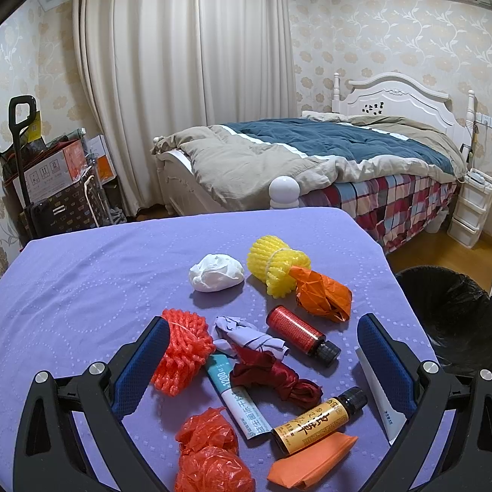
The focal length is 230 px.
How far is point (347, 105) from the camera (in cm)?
206.5
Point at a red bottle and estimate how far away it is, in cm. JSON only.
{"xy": [301, 333], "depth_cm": 18.5}
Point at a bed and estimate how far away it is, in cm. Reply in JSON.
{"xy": [335, 159], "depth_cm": 51.2}
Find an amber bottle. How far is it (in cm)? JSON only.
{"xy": [318, 420], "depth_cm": 12.2}
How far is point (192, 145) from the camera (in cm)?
83.4
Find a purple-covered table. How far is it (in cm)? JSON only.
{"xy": [70, 288], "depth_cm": 26.1}
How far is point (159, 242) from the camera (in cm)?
35.0
